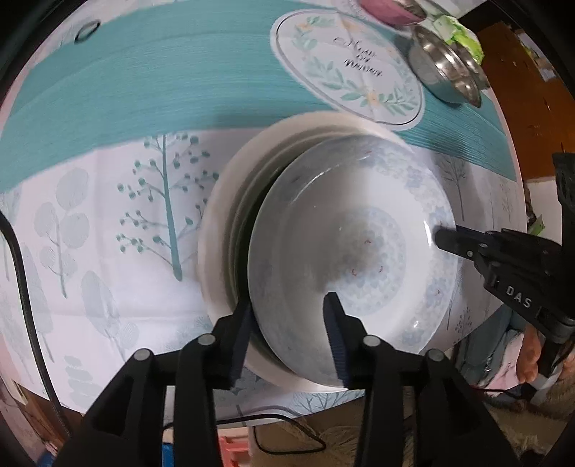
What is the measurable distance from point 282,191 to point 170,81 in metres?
0.141

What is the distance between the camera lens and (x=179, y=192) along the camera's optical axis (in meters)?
0.135

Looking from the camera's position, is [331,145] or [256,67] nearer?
[331,145]

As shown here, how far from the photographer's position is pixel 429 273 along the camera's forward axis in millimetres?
167

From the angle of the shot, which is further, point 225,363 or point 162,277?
point 162,277

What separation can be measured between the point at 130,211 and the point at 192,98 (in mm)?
97

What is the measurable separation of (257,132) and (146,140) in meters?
0.085

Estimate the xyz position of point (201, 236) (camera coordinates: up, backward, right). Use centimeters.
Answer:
(0.4, -12.4, -5.0)

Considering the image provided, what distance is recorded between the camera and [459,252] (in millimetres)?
133

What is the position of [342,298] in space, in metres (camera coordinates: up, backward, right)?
(-0.039, -0.151, 0.040)

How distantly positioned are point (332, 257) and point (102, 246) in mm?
168

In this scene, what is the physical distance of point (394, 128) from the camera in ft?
0.593

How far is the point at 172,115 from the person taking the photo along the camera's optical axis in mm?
131

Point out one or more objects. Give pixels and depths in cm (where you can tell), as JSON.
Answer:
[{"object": "black cable", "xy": [23, 288]}, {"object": "blue-flowered plate", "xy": [359, 229], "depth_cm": 15.3}]

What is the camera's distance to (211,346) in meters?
0.073

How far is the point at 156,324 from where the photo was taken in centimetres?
13.2

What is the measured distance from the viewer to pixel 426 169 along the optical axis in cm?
14.0

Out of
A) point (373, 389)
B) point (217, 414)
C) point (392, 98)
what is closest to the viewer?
point (373, 389)
